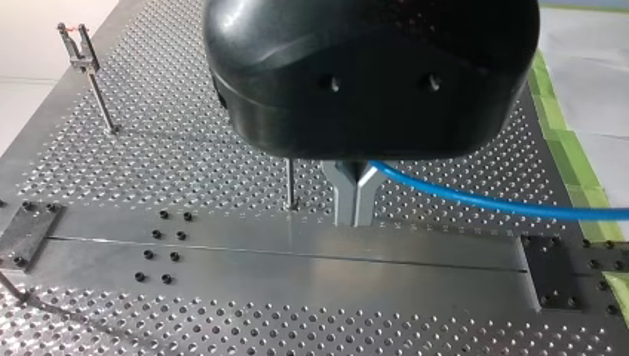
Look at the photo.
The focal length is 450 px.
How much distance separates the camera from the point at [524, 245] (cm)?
Approximately 55.3 centimetres.

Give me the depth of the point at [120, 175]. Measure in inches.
Around 24.3 inches.

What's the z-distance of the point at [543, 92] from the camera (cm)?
That's 77.6 centimetres.

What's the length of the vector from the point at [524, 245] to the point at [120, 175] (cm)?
Close to 53.2 centimetres.

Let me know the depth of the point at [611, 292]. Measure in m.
Estimated at 0.518 metres.

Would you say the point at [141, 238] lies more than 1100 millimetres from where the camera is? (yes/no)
no

